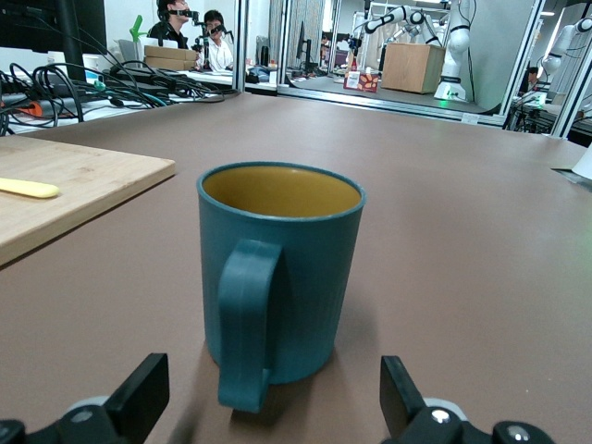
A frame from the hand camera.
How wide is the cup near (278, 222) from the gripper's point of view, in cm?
approx. 7.3 centimetres

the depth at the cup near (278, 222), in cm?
approx. 14.1 centimetres

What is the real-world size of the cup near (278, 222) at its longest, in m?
approx. 0.119 metres

